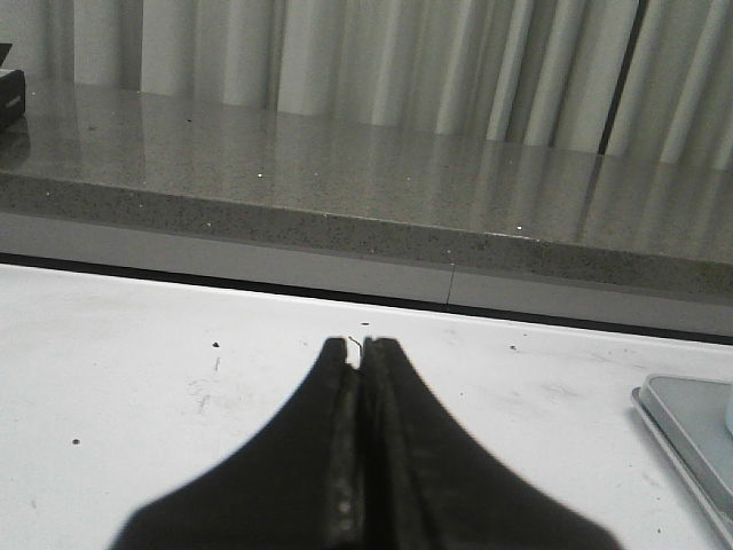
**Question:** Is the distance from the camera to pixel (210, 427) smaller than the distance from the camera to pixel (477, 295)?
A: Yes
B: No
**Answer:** A

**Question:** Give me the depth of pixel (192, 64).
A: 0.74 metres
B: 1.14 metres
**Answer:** B

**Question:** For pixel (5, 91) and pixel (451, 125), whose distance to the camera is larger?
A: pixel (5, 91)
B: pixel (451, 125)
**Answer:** B

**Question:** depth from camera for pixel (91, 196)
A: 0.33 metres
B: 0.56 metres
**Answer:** B

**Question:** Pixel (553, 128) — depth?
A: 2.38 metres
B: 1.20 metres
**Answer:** B

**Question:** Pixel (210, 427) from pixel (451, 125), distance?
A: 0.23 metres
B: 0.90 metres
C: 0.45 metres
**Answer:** B

